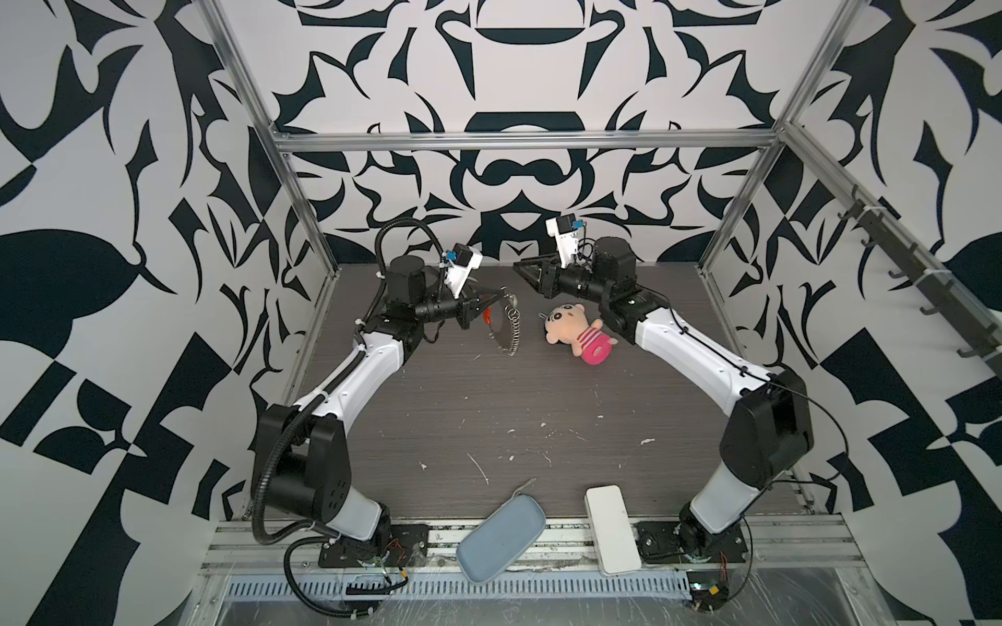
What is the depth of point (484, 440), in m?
0.896
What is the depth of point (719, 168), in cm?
105.2
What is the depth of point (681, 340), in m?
0.557
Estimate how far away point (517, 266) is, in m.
0.765
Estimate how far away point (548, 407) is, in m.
0.941
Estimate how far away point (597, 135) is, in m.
0.976
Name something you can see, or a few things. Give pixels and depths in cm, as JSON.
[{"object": "pink plush doll", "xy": [567, 323], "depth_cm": 100.4}]
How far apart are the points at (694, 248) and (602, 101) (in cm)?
57.8
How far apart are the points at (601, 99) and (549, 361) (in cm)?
63.2
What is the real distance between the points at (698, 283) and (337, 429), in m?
1.143
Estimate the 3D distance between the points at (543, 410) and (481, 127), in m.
0.700
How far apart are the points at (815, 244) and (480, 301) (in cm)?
73.3
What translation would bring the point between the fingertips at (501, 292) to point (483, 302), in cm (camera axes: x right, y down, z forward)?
-3.6, 1.9, -0.9
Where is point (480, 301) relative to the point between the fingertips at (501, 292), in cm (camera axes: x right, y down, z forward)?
-4.2, 1.8, -0.5
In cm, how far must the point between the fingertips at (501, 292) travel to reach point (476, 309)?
6.1
